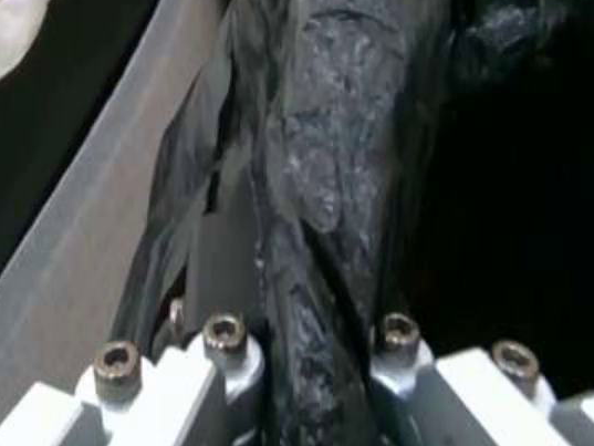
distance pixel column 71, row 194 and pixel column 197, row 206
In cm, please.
43.3 cm
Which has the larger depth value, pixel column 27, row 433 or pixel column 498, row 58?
pixel column 498, row 58
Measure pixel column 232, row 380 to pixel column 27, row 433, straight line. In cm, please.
3.6 cm
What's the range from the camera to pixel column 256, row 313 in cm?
10.8 cm
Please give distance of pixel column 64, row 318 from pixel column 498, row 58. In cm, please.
44.6 cm
